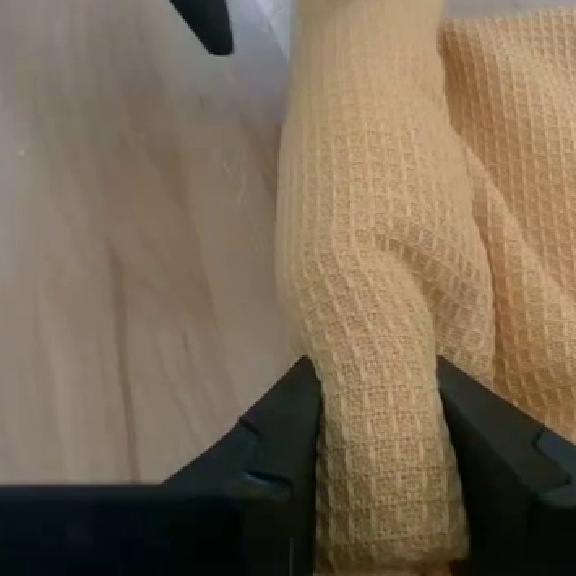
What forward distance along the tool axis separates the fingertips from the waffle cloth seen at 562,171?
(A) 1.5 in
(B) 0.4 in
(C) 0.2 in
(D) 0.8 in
(A)
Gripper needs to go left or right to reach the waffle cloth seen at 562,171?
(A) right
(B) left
(A)
